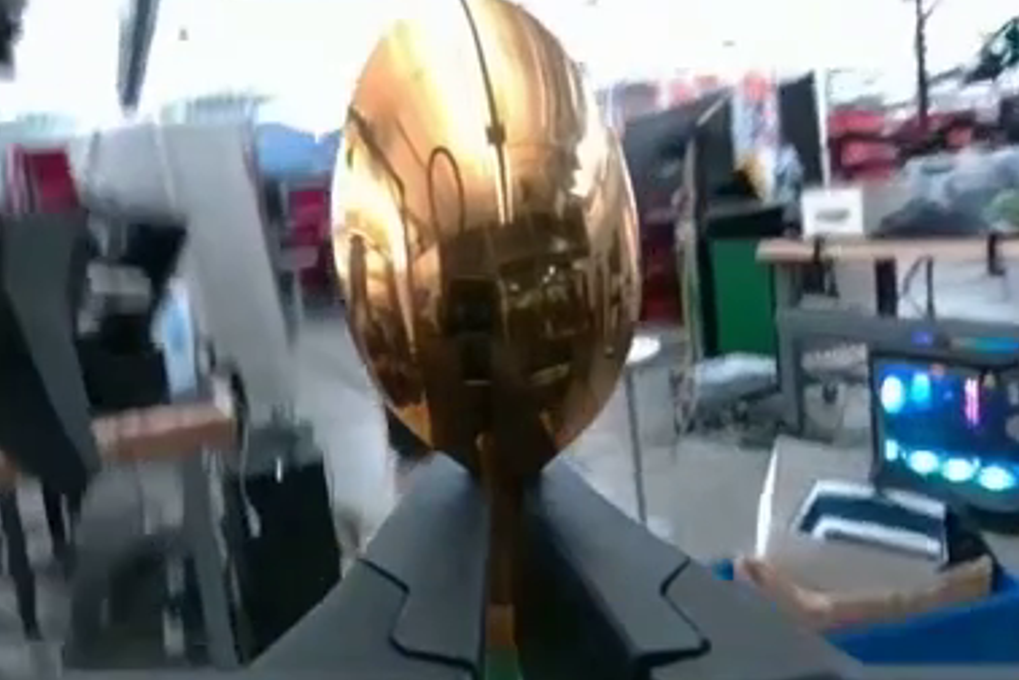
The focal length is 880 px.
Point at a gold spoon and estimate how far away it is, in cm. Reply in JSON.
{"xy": [497, 219], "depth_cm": 8.9}
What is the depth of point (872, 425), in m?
2.931
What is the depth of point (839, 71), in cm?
376.4
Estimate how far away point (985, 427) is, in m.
2.687
